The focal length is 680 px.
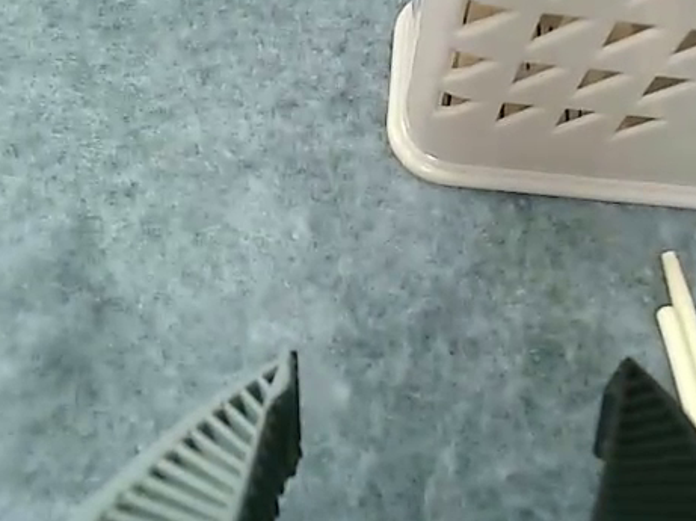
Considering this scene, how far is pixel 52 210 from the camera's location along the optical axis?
7.45 inches

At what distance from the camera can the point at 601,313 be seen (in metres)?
0.179

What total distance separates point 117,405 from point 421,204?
9.5 cm

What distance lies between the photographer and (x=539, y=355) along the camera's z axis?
175 mm

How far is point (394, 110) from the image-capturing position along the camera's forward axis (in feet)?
0.651

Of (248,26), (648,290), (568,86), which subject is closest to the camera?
(568,86)

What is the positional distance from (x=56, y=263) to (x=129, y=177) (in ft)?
0.100

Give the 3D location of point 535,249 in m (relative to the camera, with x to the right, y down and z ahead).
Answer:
(0.052, -0.003, 0.187)

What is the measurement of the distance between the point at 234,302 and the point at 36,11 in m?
0.117

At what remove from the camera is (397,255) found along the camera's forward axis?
186mm

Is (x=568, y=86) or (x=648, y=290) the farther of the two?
(x=648, y=290)

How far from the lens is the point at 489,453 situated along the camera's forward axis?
0.165m

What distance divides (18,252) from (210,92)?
0.070 metres

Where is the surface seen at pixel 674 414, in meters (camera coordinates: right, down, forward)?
(0.051, 0.024, 0.105)

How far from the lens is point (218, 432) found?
101 millimetres

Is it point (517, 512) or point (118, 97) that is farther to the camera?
point (118, 97)

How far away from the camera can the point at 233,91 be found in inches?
8.11

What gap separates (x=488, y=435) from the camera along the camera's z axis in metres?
0.167

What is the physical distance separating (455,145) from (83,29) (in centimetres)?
12.2

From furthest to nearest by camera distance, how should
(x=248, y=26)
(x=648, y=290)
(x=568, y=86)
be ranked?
(x=248, y=26)
(x=648, y=290)
(x=568, y=86)

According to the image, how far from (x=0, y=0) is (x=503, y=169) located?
0.165 metres

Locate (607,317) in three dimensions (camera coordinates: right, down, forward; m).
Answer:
(0.069, 0.015, 0.179)

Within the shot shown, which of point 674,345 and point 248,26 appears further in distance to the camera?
point 248,26
